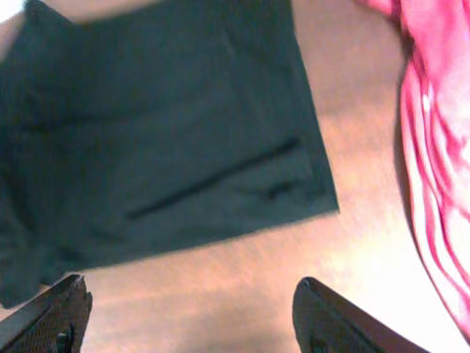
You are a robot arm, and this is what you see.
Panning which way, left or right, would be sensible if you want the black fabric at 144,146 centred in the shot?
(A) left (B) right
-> A
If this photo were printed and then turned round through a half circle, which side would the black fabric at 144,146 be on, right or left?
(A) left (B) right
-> B
